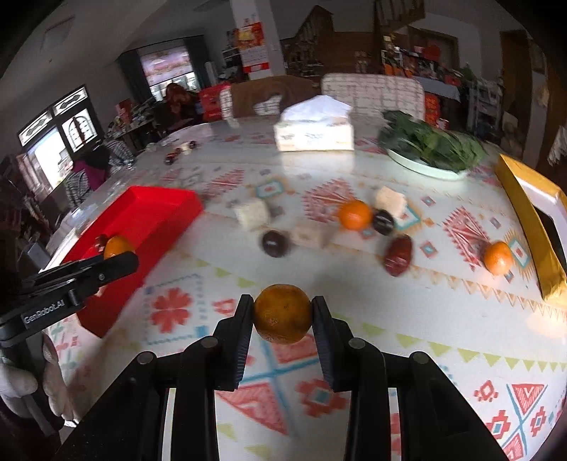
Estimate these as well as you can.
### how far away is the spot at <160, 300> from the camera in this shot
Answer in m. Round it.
About 0.21 meters.

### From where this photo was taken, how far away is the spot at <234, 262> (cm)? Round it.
About 23 centimeters.

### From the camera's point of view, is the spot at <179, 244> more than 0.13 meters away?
Yes.

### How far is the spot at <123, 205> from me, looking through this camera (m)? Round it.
About 0.37 meters.

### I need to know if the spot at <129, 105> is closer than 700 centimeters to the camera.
Yes.

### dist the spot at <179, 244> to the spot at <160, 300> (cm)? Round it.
About 8 centimeters.

